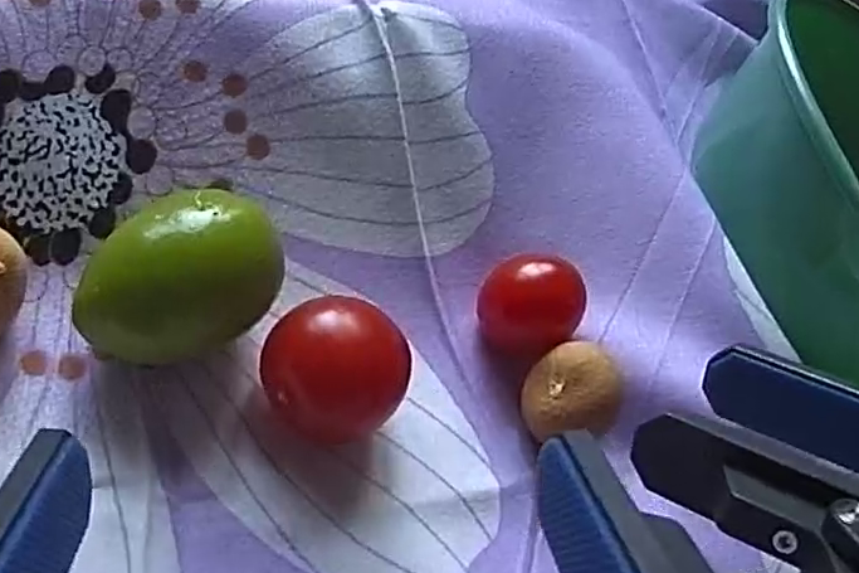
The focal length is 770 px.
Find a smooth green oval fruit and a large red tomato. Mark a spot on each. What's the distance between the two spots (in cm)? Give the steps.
Smooth green oval fruit: pixel (180, 278), depth: about 15.0 cm
Large red tomato: pixel (337, 369), depth: about 15.5 cm
Difference across the image: about 3.6 cm
Depth difference = 15.5 - 15.0 = 0.5 cm
Distance = sqrt(difference across the image^2 + depth difference^2) = sqrt(3.6^2 + 0.5^2) = 3.6 cm
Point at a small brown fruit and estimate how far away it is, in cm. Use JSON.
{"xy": [570, 388], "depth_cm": 17.4}
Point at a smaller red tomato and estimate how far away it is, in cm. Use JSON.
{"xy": [532, 304], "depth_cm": 18.6}
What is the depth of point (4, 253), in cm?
14.6
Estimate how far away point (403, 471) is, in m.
0.170
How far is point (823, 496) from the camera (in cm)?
11.3
